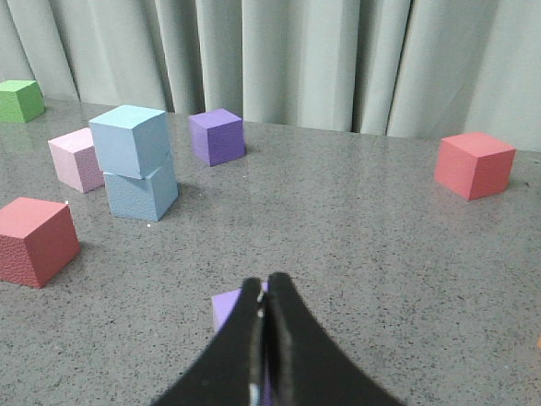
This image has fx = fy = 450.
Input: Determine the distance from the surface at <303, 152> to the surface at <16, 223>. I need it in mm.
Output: 402
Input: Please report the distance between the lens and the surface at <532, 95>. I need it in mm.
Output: 664
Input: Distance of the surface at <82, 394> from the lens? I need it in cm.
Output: 34.4
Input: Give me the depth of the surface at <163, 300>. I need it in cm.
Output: 42.7
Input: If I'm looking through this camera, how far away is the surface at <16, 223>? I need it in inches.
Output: 17.1
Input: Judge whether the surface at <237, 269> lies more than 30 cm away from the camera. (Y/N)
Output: Y.
